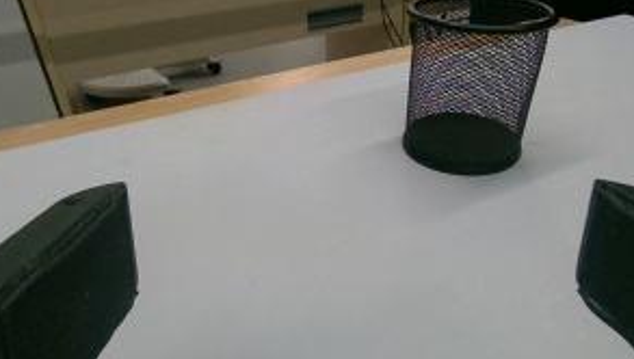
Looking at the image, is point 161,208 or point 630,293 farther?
point 161,208

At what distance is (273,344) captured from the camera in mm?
206

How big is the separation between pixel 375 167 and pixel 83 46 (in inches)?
48.96

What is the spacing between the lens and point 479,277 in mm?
236

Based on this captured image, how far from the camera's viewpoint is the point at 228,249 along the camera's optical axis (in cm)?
25.9

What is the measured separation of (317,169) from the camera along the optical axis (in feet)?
1.068

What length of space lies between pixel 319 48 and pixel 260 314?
2.135 metres

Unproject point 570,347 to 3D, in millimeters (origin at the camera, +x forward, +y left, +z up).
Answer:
(201, -107, -71)

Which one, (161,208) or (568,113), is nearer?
(161,208)

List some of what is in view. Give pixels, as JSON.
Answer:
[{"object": "black mesh cup", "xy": [474, 83]}]

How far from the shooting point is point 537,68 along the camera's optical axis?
0.950ft

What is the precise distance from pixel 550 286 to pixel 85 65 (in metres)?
1.392

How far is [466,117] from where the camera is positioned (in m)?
0.294

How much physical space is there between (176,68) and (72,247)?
2.208 metres

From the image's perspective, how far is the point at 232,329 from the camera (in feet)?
0.700

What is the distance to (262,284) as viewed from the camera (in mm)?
237

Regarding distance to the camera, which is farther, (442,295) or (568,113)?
(568,113)

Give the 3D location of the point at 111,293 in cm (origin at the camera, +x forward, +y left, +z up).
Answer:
(8.2, 3.6, -2.0)
